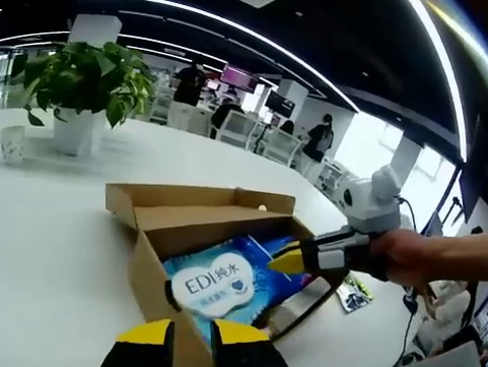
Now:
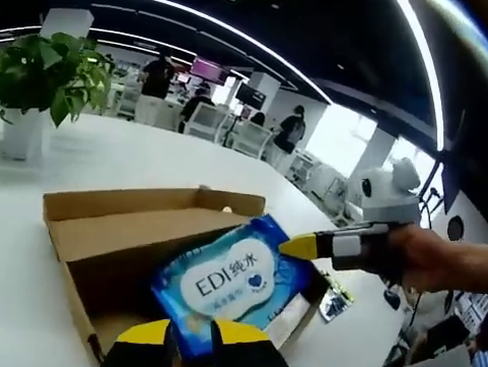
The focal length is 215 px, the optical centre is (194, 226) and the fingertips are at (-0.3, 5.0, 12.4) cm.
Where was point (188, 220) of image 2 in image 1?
[229, 214]
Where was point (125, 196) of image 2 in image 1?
[179, 190]
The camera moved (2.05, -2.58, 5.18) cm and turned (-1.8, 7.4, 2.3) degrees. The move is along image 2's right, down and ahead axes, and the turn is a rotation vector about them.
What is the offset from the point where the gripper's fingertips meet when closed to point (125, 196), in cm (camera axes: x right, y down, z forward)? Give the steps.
In image 1: (179, 190)
Lens distortion: too large to triangulate
Depth by eye ≈ 32.9 cm
Right of the camera ≈ -11.1 cm
Down from the camera ≈ -4.8 cm
Offset = (right, down, depth) - fingertips = (-11.1, -4.8, 32.9) - (-0.3, 5.0, 12.4) = (-10.8, -9.8, 20.5) cm
If I closed now, would that point be between the fingertips? no
